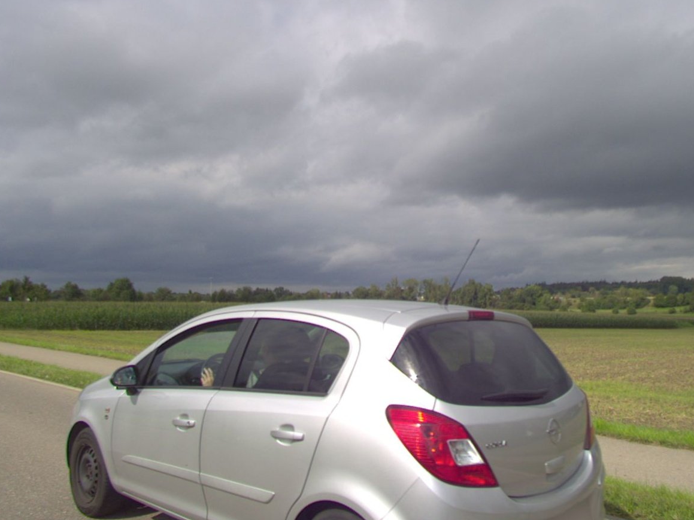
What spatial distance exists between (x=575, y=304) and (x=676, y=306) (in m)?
0.33

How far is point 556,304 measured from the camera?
2.08 meters

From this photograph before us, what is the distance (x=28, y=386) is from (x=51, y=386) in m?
0.50

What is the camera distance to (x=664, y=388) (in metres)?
19.3

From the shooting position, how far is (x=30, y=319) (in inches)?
2175

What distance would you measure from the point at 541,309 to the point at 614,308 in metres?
0.26

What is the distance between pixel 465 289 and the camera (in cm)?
249

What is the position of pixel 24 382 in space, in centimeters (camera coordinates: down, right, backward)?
(226, -601, -1161)

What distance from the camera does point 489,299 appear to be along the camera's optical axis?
2599 millimetres

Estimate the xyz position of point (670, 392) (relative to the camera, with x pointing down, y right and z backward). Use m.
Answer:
(4.19, 10.54, -18.52)

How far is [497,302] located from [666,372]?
27598 millimetres

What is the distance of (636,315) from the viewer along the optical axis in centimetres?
185

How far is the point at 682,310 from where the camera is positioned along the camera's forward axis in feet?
6.00

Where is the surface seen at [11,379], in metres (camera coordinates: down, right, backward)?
(2.26, -6.40, -11.90)

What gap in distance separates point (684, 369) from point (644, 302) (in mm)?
30200

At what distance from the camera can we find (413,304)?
2.52 m

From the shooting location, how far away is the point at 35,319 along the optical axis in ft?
182
